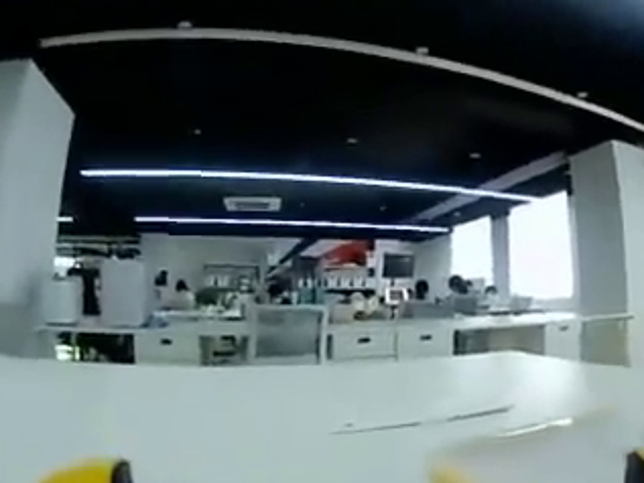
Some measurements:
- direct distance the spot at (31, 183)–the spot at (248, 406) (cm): 290.4
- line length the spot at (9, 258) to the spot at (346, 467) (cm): 287.1
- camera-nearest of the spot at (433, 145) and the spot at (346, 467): spot at (346, 467)
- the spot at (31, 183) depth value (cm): 262.4
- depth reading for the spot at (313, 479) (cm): 38.0
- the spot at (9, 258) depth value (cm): 231.6
